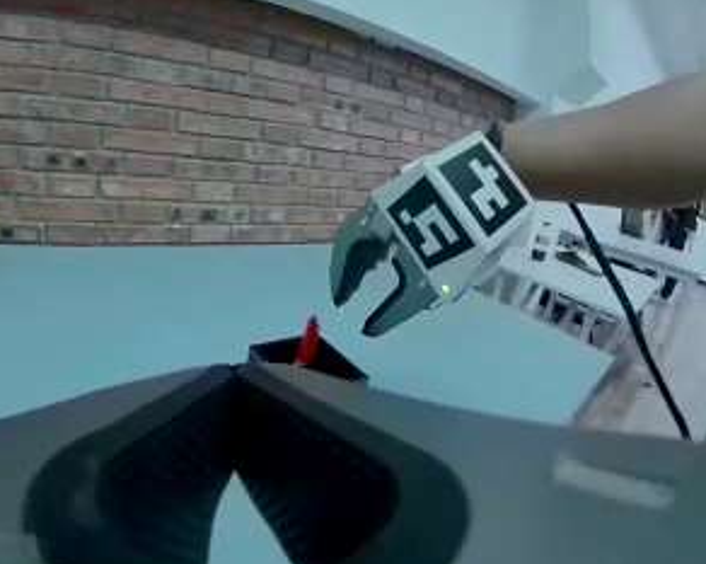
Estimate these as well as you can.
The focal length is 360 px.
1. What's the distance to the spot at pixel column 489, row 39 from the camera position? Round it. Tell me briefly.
The camera is separated from the spot at pixel column 489, row 39 by 118 centimetres.
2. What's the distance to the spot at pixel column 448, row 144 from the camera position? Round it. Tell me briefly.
The camera is separated from the spot at pixel column 448, row 144 by 140 centimetres.
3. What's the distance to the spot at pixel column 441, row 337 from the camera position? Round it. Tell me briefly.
The camera is separated from the spot at pixel column 441, row 337 by 74 centimetres.
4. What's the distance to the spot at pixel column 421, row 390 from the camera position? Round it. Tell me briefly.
The camera is separated from the spot at pixel column 421, row 390 by 57 centimetres.
